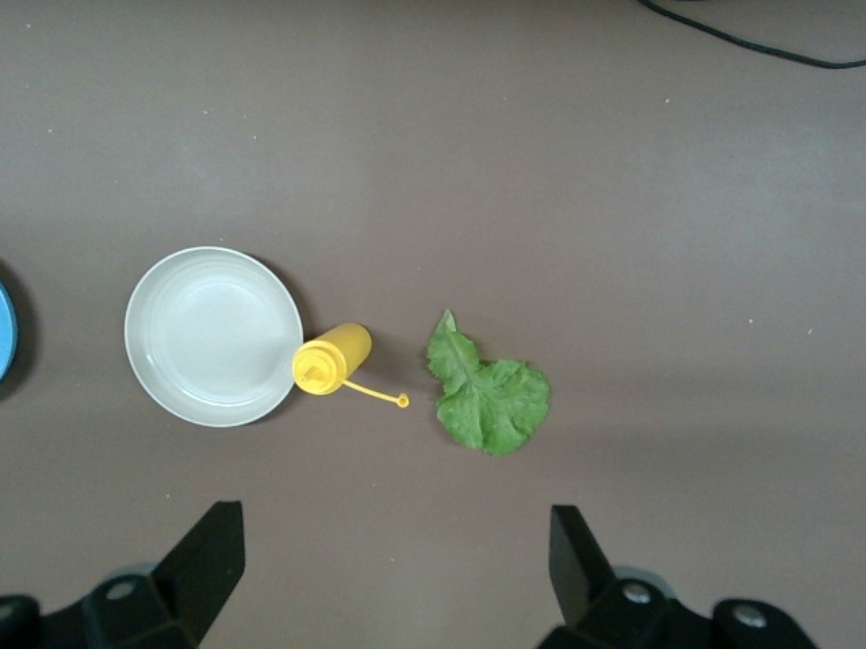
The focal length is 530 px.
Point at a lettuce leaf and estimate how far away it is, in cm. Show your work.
Position in the image: (494, 404)
Endpoints: (429, 361), (535, 430)
Size in pixels = √((535 - 429)² + (430 - 361)²) = 126 px
Actual size ≈ 14.2 cm
Distance from the camera = focal length · actual size / size in pixels = 530 · 14.2 / 126 = 59.7 cm
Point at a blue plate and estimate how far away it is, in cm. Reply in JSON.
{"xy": [7, 314], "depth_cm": 58.0}
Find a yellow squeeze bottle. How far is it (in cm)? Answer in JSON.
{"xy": [326, 361], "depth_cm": 43.7}
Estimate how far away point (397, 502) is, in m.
0.610
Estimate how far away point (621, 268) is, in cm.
56.0
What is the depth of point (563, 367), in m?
0.579
